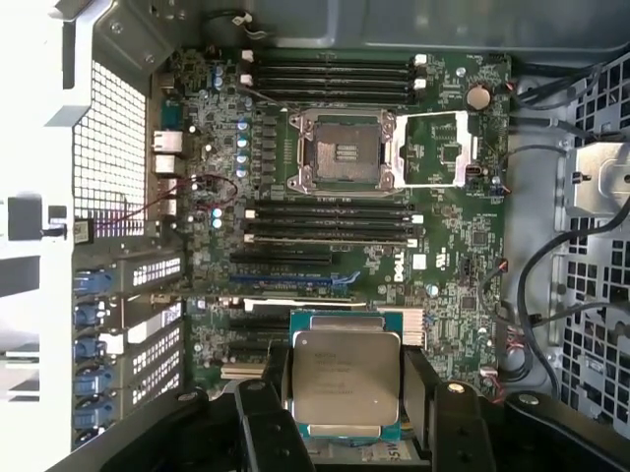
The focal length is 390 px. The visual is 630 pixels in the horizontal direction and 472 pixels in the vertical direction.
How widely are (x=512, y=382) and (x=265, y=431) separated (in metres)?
0.337

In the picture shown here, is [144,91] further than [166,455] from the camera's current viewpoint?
Yes

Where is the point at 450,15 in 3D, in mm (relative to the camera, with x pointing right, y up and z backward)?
(100, 168, -286)

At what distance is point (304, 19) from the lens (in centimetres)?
29.9

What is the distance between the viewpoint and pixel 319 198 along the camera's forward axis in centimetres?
34.7

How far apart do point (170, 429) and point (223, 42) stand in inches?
12.94

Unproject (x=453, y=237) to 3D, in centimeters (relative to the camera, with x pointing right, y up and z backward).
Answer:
(12.3, 0.3, -34.9)

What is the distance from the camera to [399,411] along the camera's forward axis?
15.5 cm

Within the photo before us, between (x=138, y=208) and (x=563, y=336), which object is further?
(x=563, y=336)

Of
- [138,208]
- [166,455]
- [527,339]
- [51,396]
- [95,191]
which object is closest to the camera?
[166,455]

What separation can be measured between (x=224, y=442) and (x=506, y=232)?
0.334 meters

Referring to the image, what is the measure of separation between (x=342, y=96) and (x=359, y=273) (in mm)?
157

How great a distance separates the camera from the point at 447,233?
1.143ft

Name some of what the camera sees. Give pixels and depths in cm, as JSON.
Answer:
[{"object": "cpu", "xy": [345, 380], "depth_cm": 15.5}]

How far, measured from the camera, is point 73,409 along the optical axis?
0.207 meters

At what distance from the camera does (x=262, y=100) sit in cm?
34.4

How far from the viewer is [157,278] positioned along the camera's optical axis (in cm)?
29.3

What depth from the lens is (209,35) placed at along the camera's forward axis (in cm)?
32.3
